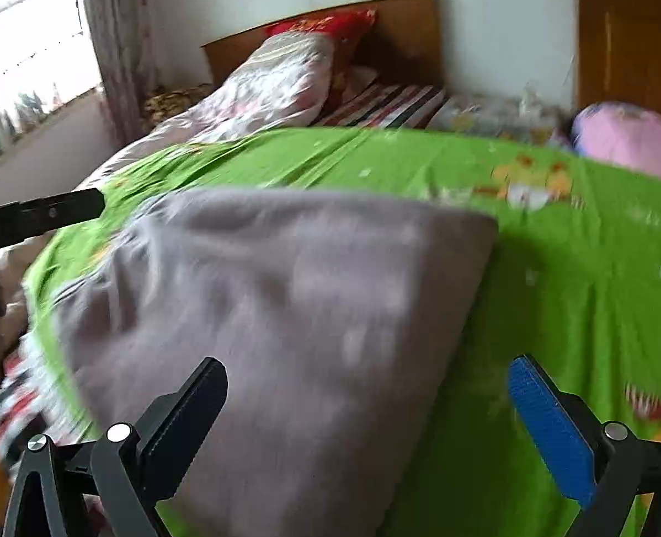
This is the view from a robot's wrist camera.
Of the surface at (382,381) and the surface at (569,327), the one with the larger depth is the surface at (569,327).
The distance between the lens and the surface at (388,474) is 4.9 inches.
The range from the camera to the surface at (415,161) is 15.6 inches.
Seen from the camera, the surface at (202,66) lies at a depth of 73.8 inches.
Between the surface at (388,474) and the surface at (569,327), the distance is 5.9 inches.
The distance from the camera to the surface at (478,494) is 4.9 inches.
